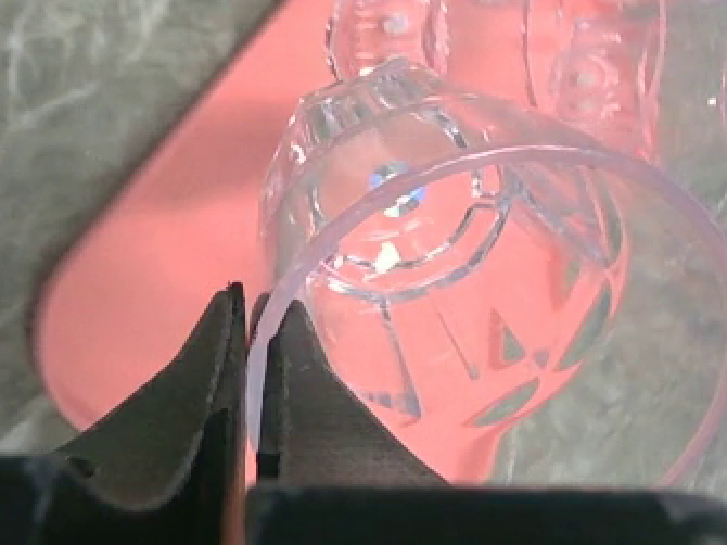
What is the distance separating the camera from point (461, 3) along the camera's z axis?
0.341 metres

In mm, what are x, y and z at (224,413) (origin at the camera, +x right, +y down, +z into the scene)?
(-15, 15, 93)

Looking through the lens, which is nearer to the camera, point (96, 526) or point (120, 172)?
point (96, 526)

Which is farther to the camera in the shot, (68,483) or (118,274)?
(118,274)

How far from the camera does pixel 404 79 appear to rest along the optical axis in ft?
1.066

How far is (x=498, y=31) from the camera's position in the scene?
35.8cm

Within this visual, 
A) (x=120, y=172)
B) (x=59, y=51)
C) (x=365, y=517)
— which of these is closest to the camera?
(x=365, y=517)

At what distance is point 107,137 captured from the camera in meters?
0.247

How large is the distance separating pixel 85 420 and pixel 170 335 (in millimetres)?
38

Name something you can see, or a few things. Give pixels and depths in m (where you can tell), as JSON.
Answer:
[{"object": "salmon-pink tray", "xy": [179, 196], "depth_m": 0.265}, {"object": "clear glasses", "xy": [480, 257]}]

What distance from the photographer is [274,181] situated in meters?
0.293

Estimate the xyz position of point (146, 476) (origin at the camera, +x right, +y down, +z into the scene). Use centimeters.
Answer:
(-1.9, 1.8, 7.4)

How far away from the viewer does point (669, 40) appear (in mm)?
479

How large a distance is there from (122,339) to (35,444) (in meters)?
0.039

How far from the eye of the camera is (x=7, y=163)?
22.7cm

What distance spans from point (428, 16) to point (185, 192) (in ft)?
0.421

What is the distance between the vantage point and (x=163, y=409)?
9.3 cm

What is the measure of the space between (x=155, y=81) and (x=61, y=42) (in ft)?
0.107
